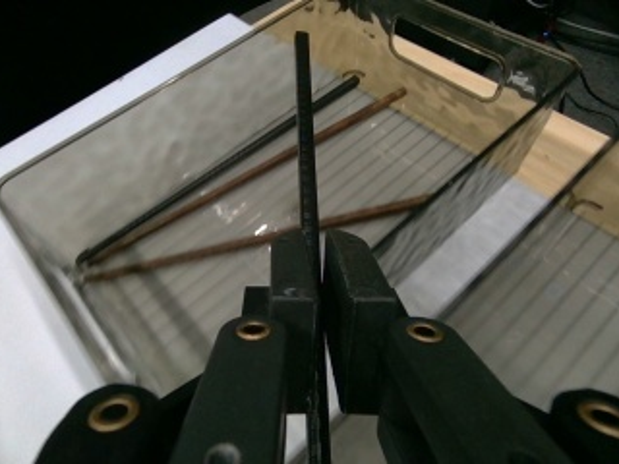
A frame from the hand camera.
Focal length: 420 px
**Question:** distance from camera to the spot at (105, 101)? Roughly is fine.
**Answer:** 34 centimeters

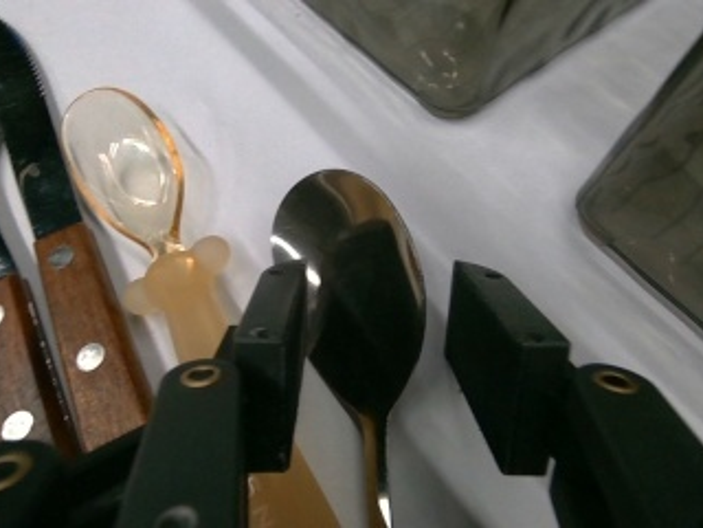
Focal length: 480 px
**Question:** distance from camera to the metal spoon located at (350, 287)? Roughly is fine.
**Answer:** 9 centimeters

